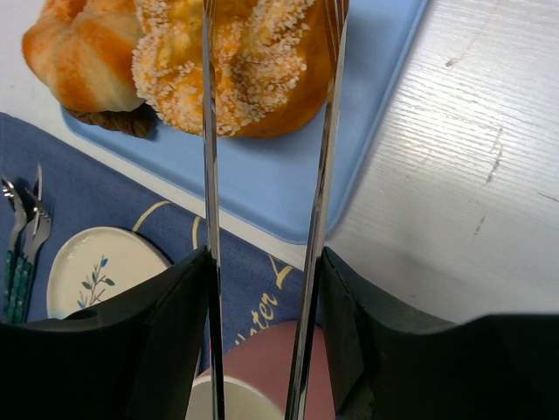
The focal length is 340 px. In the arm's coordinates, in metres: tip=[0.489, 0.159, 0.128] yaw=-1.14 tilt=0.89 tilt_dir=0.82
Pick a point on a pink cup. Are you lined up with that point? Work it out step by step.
Pink cup: at (257, 367)
Where the gripper would land if lowered vertically: (332, 228)
Gap right in the picture: about -0.018 m
Gap up in the picture: about -0.069 m
Picture right, in the arm's axes = (cos(yaw), sin(yaw)) = (cos(-1.14), sin(-1.14)) = (0.418, -0.909)
Picture up, in the arm's axes = (-sin(yaw), cos(yaw)) = (0.909, 0.418)
Move = gap right * picture right + gap up * picture up = -0.018 * (0.418, -0.909) + (-0.069) * (0.909, 0.418) = (-0.070, -0.012) m
Target = tip + move = (0.489, 0.159) + (-0.070, -0.012) = (0.419, 0.147) m
Distance to move = sqrt((-0.070)^2 + (-0.012)^2) = 0.071 m
Lined up (within 0.02 m)? 0.071 >= 0.02, so no
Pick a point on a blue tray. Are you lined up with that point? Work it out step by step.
Blue tray: at (266, 175)
Where the gripper would land if lowered vertically: (332, 228)
Gap right in the picture: about -0.053 m
Gap up in the picture: about 0.038 m
Picture right, in the arm's axes = (cos(yaw), sin(yaw)) = (cos(-1.14), sin(-1.14)) = (0.418, -0.909)
Picture up, in the arm's axes = (-sin(yaw), cos(yaw)) = (0.909, 0.418)
Move = gap right * picture right + gap up * picture up = -0.053 * (0.418, -0.909) + 0.038 * (0.909, 0.418) = (0.012, 0.064) m
Target = tip + move = (0.489, 0.159) + (0.012, 0.064) = (0.501, 0.223) m
Distance to move = sqrt(0.012^2 + 0.064^2) = 0.065 m
Lined up (within 0.02 m)? 0.065 >= 0.02, so no
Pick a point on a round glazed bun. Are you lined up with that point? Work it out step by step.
Round glazed bun: at (271, 47)
Where the gripper would land if lowered vertically: (332, 228)
Gap right in the picture: about -0.013 m
Gap up in the picture: about 0.099 m
Picture right, in the arm's axes = (cos(yaw), sin(yaw)) = (cos(-1.14), sin(-1.14)) = (0.418, -0.909)
Picture up, in the arm's axes = (-sin(yaw), cos(yaw)) = (0.909, 0.418)
Move = gap right * picture right + gap up * picture up = -0.013 * (0.418, -0.909) + 0.099 * (0.909, 0.418) = (0.085, 0.053) m
Target = tip + move = (0.489, 0.159) + (0.085, 0.053) = (0.574, 0.212) m
Distance to move = sqrt(0.085^2 + 0.053^2) = 0.100 m
Lined up (within 0.02 m)? 0.100 >= 0.02, so no
